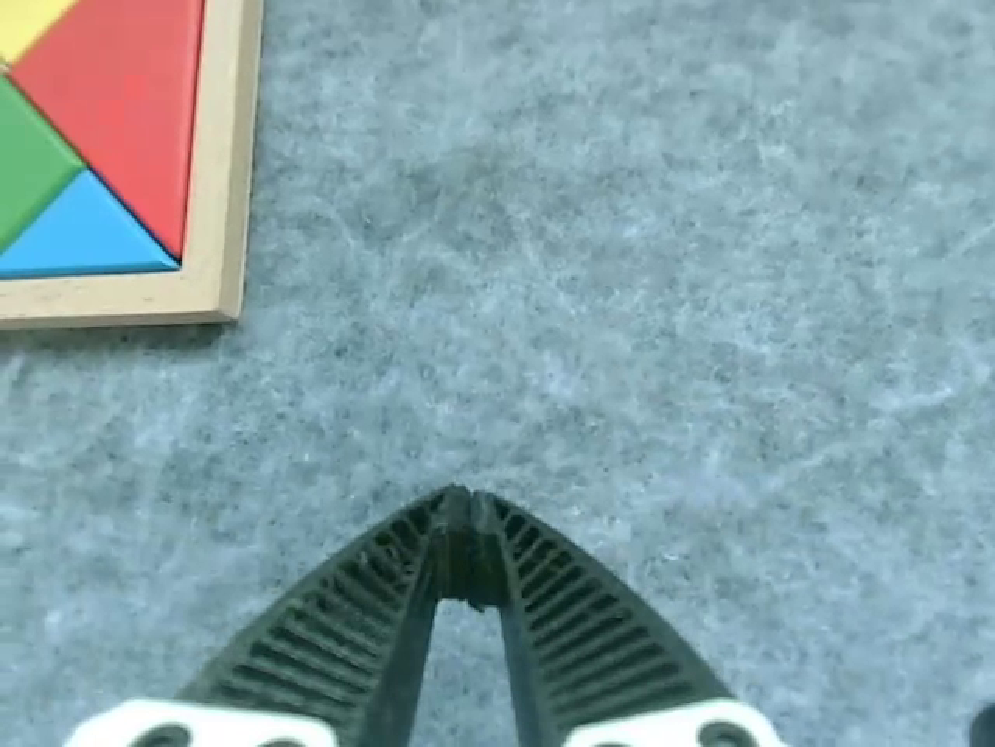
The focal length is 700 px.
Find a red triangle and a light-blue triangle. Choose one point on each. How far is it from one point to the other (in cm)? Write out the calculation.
Red triangle: at (112, 70), depth ≈ 15.9 cm
Light-blue triangle: at (84, 234), depth ≈ 15.2 cm
Difference across the image ≈ 3.9 cm
Depth difference = 15.9 − 15.2 = 0.7 cm
Total distance = √(difference across the image² + depth difference²) = √(3.9² + 0.7²) = 4.0 cm
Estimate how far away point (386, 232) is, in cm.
15.1
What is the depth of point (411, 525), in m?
0.114
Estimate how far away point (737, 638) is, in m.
0.127
